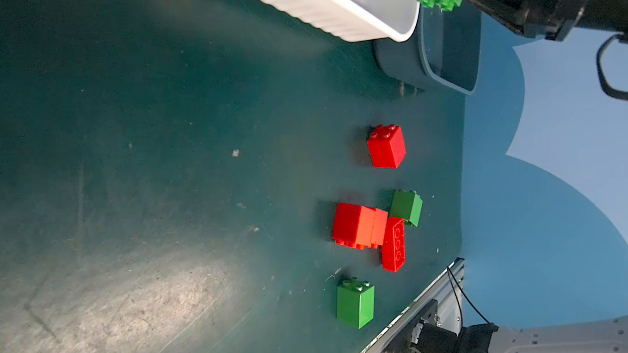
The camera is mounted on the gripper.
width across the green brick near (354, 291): 4.1 centimetres
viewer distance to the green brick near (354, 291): 34.9 centimetres
